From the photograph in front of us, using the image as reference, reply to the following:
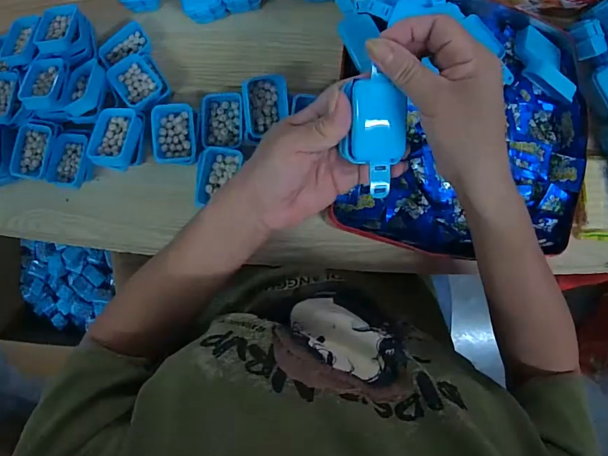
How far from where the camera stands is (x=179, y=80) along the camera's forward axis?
1.468 feet

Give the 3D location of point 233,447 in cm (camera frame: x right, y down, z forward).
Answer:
(-3.8, 11.8, 20.8)

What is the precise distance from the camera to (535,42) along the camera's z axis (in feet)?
1.241

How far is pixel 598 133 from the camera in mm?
419

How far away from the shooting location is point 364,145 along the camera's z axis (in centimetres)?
28.3

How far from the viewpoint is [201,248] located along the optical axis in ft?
1.056

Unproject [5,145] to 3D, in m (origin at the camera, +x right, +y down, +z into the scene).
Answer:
(-0.330, -0.082, 0.388)

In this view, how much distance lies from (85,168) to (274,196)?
0.233m

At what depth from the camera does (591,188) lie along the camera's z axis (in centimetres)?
41.4

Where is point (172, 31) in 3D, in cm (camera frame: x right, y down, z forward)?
(-15.3, -22.2, 44.3)

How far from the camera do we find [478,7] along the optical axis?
39.6cm

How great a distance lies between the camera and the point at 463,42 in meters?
0.229

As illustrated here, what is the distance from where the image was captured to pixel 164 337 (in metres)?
0.347

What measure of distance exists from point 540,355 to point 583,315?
3.286 ft
